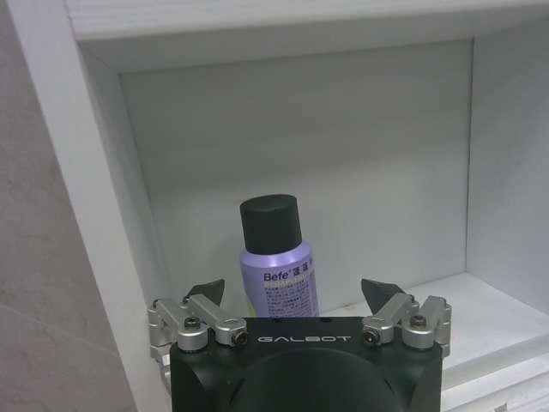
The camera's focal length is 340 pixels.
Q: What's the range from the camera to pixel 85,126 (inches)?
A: The distance between the lens and pixel 85,126 is 5.0in.
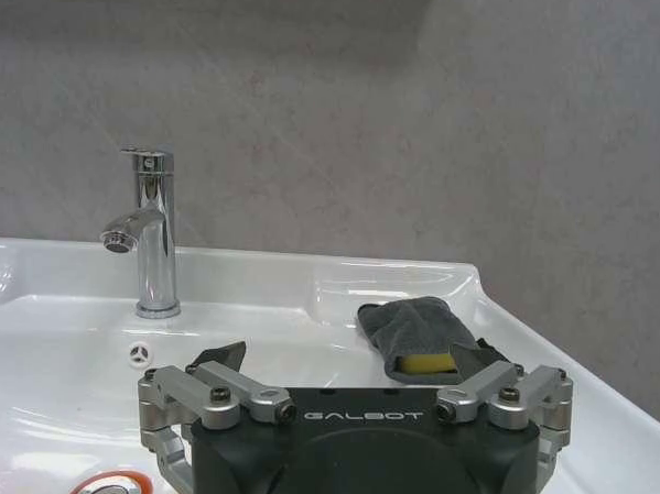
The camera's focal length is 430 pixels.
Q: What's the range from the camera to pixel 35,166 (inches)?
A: The distance between the lens and pixel 35,166 is 21.2in.
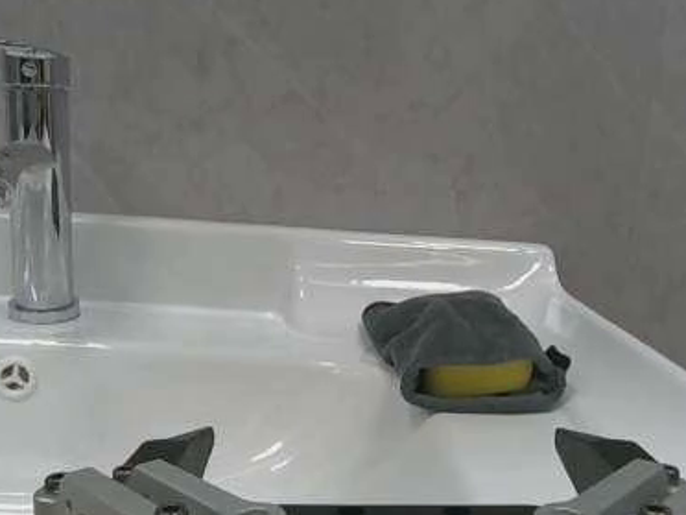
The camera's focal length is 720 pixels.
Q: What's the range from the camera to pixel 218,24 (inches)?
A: The distance between the lens and pixel 218,24 is 22.7in.
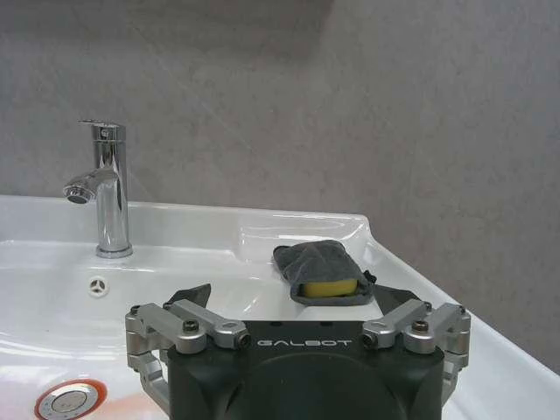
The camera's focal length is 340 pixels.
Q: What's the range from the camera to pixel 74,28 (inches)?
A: The distance between the lens and pixel 74,28 is 20.1in.
